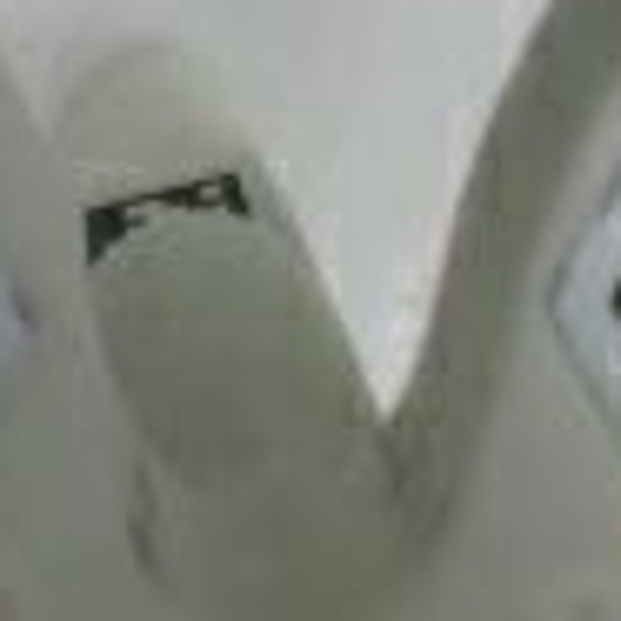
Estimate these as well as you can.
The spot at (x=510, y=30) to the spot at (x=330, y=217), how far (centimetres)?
About 3.3 centimetres.

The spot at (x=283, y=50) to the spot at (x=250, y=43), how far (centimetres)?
About 0.5 centimetres.

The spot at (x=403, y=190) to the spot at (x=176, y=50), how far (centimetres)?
About 4.0 centimetres.

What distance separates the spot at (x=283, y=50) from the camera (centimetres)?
It's roughly 16.8 centimetres from the lens.

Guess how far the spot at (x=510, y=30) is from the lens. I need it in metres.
About 0.175 metres.

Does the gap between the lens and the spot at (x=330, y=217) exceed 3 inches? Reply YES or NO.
YES.

